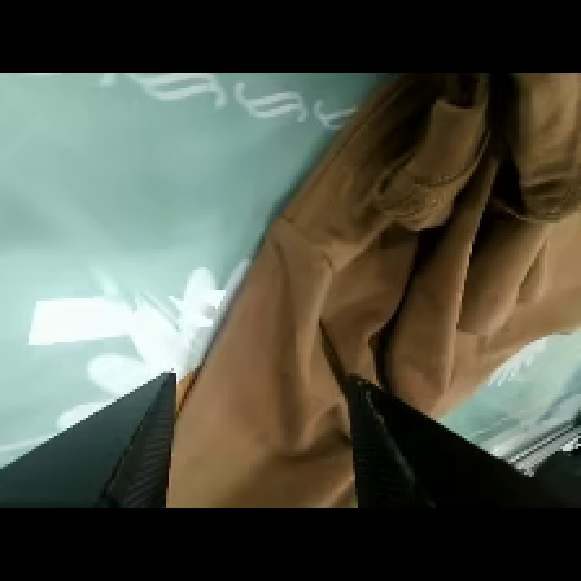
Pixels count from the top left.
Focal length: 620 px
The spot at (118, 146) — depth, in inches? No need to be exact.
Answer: 7 inches
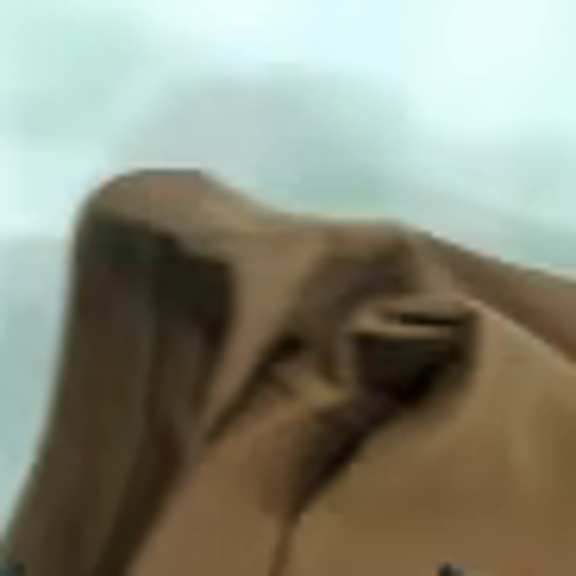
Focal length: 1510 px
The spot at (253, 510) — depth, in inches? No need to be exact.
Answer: 14 inches
